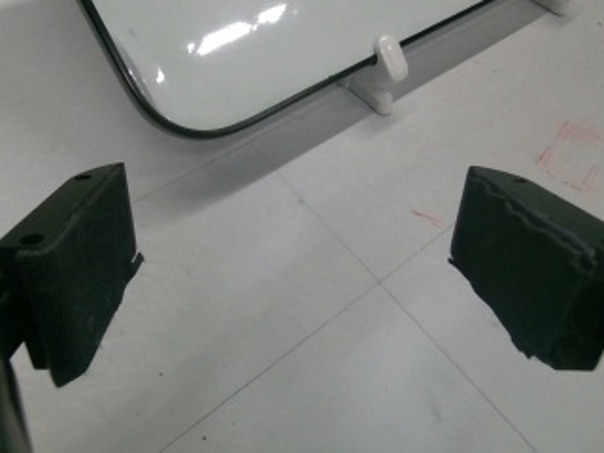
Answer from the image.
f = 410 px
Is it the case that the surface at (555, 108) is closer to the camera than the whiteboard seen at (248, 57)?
no

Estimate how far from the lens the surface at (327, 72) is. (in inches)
7.2 inches

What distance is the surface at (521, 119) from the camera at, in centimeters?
23.2 centimeters

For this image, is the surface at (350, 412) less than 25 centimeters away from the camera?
yes

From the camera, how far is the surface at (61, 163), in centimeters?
18.1 centimeters

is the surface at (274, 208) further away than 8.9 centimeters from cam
yes

